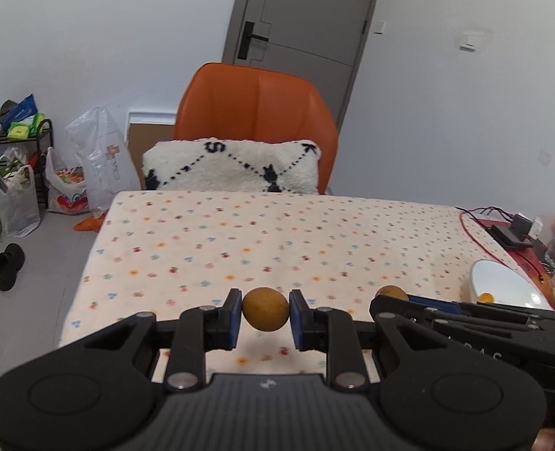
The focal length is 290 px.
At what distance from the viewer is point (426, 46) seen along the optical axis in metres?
1.140

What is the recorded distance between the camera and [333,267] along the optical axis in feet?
1.023

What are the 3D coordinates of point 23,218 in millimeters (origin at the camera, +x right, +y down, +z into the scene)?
(-1328, -42, 1059)

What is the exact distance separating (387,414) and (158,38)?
1743mm

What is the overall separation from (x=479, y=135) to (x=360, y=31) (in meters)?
1.126

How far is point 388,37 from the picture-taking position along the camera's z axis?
138.6cm

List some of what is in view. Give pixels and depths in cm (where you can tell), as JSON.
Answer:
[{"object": "orange chair", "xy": [255, 105], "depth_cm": 78.4}, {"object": "white patterned cushion", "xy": [232, 165], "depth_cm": 65.5}, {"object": "small orange fruit", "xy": [486, 297]}, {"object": "flowered tablecloth", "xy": [270, 232], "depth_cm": 33.8}, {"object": "black box", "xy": [509, 236], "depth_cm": 51.3}, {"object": "round brown-yellow fruit", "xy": [265, 309], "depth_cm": 13.4}]

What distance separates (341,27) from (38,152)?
1.970 metres

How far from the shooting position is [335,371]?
6.4cm

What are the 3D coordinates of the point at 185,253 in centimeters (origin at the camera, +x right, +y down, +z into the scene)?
(-9.1, 2.7, 27.3)

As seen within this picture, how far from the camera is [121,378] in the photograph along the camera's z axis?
53mm

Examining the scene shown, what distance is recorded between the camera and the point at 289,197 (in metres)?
0.430

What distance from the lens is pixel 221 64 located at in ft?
2.295

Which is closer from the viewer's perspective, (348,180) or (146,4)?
(146,4)

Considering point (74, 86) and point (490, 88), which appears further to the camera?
point (74, 86)

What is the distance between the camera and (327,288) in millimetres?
279

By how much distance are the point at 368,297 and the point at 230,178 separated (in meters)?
0.464
